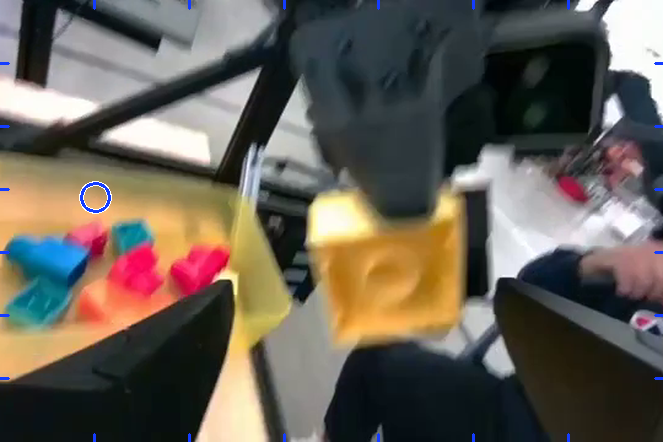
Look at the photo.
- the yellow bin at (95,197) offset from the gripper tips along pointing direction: 310 mm.
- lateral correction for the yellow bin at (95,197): Left: 264 mm.
